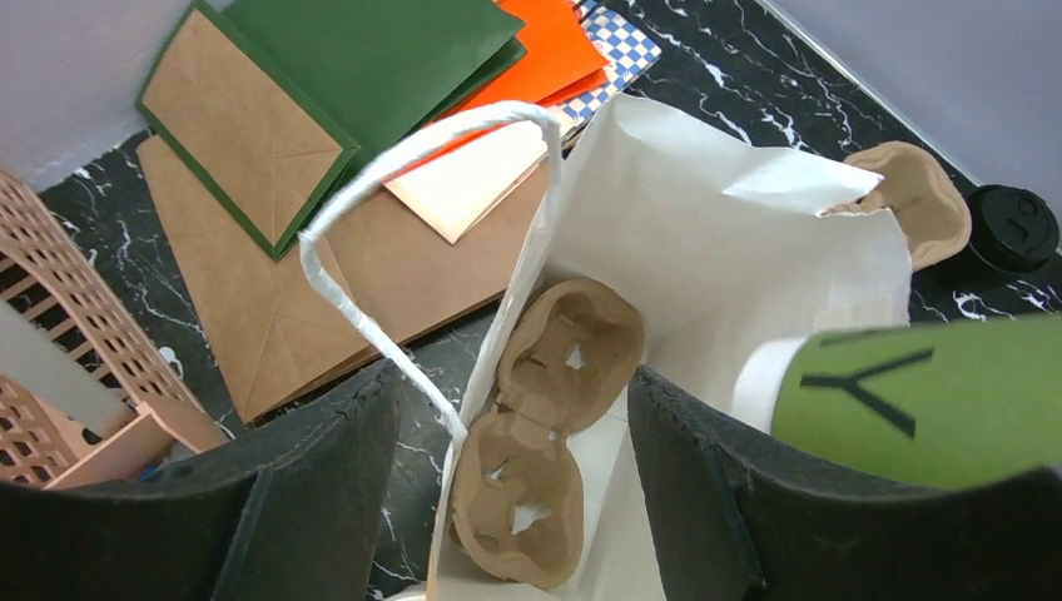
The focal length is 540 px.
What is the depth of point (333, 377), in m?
0.392
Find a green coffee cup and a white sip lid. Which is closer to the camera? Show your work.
Green coffee cup: at (923, 403), depth ≈ 11.1 cm
White sip lid: at (758, 387), depth ≈ 14.8 cm
Comparison: 11.1 < 14.8
Closer to the camera: green coffee cup
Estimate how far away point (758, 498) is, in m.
0.068
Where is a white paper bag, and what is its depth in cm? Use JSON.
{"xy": [676, 218], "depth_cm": 25.8}
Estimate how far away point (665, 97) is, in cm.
53.4
